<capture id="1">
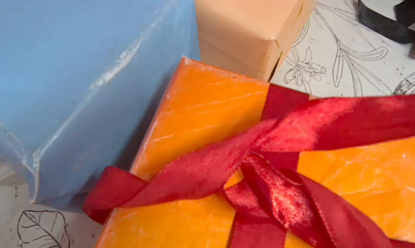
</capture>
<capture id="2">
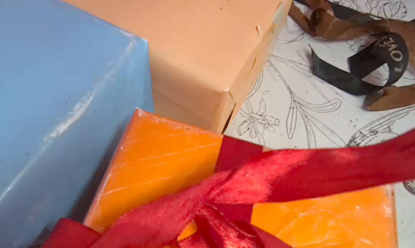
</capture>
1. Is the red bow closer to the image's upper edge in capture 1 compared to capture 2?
Yes.
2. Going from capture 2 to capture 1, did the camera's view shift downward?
Yes.
